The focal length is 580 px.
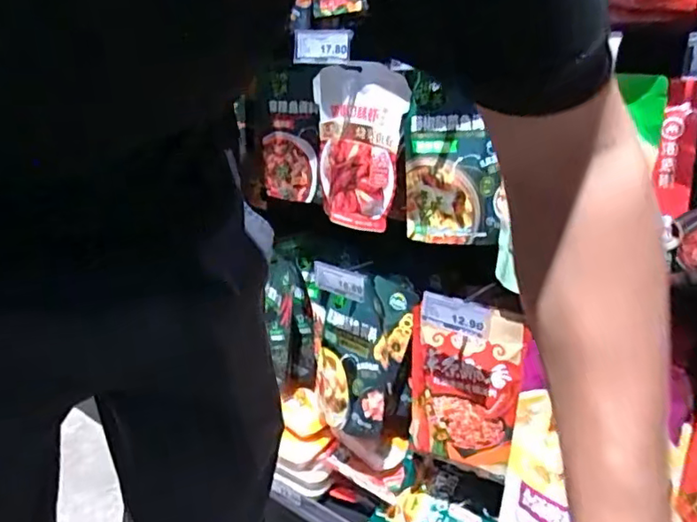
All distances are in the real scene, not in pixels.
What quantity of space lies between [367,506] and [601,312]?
0.824 metres

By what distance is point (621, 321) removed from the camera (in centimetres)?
30.0

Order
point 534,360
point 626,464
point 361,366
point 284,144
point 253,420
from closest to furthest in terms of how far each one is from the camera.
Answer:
point 626,464 < point 253,420 < point 534,360 < point 361,366 < point 284,144

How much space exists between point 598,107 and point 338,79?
677 mm

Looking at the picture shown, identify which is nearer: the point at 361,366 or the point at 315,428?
the point at 361,366

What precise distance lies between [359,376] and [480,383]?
0.201 metres

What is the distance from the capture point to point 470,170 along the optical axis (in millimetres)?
855

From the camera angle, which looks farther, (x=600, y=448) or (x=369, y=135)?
(x=369, y=135)

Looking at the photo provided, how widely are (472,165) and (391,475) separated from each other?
0.551 m

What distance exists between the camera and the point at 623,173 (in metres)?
0.300

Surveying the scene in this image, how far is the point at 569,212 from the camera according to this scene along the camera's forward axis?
0.313 m

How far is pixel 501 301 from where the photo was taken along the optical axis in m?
0.905

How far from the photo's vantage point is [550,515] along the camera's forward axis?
0.797m

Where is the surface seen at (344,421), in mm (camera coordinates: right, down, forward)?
(-8, 273, 981)

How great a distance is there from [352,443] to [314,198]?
1.517 ft

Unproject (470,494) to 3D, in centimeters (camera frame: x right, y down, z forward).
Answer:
(19.9, 38.2, 95.8)

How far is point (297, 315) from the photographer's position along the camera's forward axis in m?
1.087

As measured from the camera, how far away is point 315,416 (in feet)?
3.605

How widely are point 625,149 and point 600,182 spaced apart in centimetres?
1.9

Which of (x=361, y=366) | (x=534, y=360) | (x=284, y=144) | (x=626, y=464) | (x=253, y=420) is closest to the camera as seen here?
(x=626, y=464)

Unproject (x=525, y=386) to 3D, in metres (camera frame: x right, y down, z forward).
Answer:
(0.251, 0.178, 0.835)

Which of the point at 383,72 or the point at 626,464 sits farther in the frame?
the point at 383,72

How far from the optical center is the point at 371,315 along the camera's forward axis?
0.943 meters
